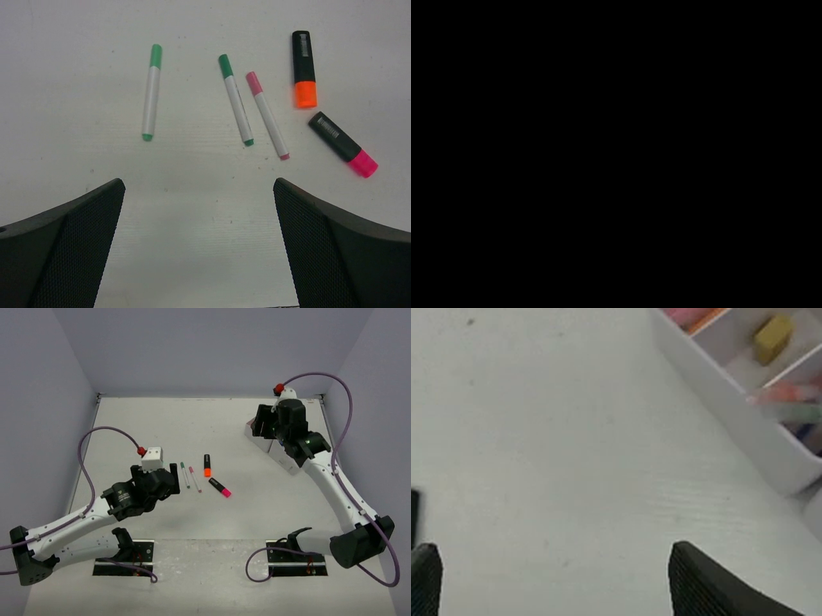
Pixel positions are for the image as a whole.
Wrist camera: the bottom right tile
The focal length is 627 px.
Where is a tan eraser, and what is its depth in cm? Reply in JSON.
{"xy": [770, 338], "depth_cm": 37.9}
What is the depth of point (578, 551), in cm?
41.8
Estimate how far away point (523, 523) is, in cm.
43.0
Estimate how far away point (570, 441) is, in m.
0.433
